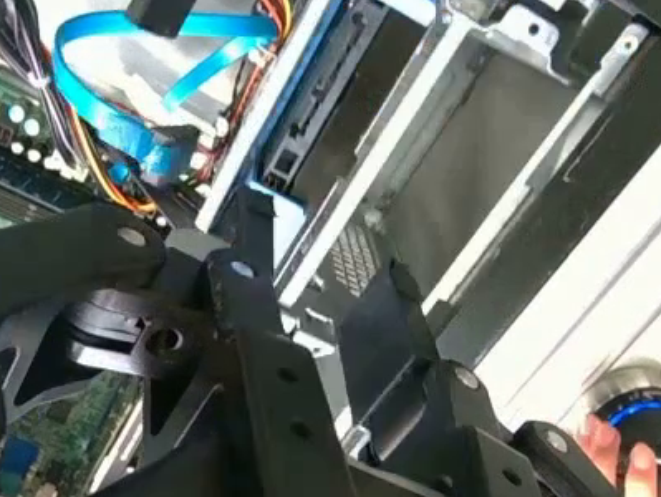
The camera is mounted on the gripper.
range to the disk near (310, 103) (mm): 205
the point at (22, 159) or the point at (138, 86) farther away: point at (22, 159)
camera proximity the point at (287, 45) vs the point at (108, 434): point at (287, 45)
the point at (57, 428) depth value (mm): 416
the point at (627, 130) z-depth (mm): 194
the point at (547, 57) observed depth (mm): 200
